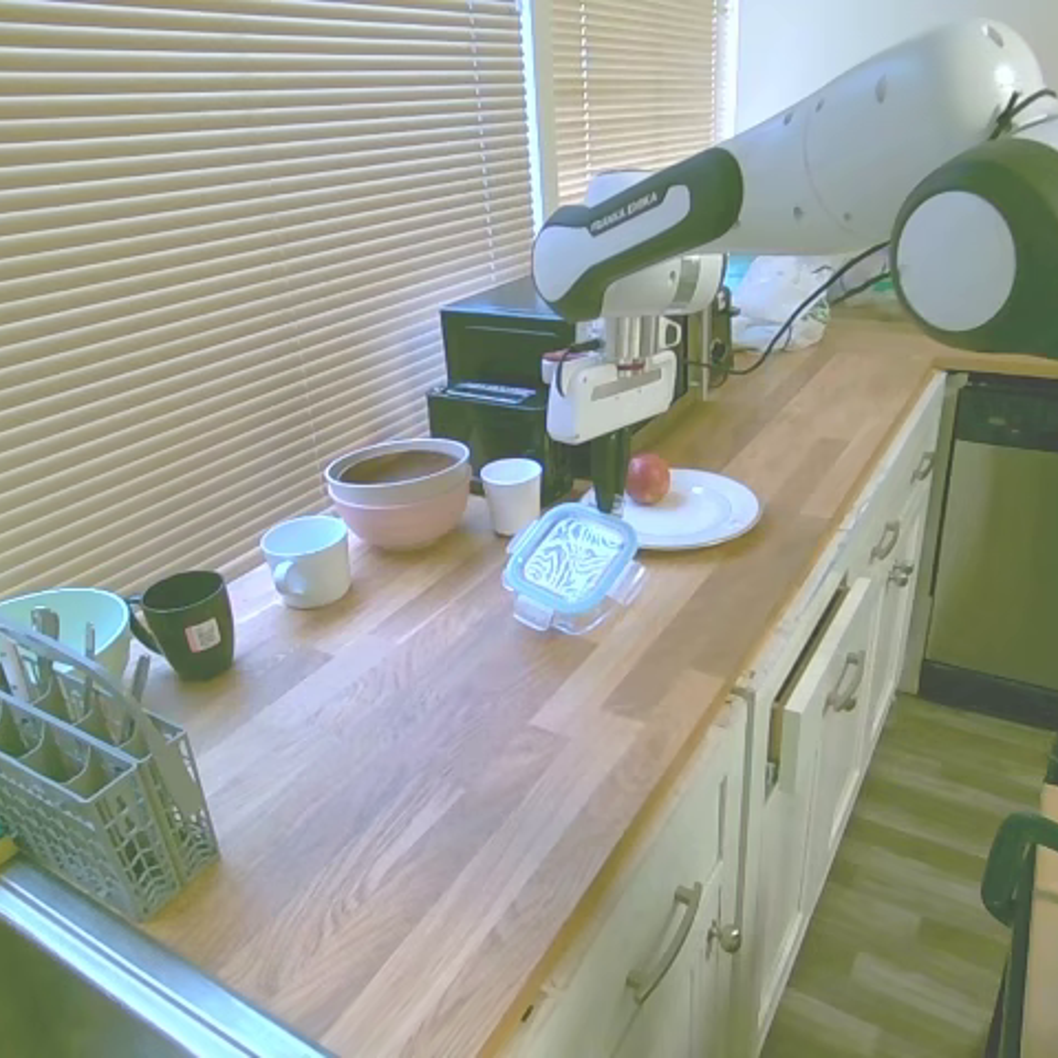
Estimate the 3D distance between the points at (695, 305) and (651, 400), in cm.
17.5
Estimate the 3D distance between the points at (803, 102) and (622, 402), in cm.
39.0
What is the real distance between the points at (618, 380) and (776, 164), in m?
0.35
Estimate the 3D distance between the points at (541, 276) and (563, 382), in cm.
12.1
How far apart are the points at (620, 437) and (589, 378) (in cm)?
10.5
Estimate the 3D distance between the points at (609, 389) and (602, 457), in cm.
8.4
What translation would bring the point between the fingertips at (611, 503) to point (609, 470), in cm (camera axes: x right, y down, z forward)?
-0.4, -3.5, -3.1
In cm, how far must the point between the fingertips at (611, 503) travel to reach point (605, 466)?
5.1
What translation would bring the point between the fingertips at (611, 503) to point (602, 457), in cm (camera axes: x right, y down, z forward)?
-1.2, -5.0, -3.4
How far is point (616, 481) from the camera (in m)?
0.96
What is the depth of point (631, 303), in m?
0.77
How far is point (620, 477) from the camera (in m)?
0.97
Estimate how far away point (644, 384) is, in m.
0.95
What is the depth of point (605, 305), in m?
0.76
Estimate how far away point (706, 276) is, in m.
0.78
